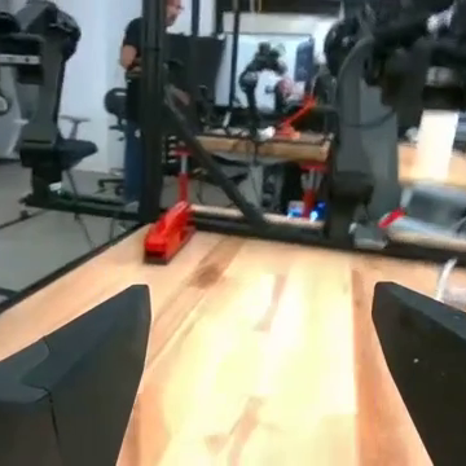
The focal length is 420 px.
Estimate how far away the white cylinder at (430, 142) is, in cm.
203.0
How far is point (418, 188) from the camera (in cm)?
156.8
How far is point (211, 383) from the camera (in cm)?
37.8
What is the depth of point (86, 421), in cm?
6.8
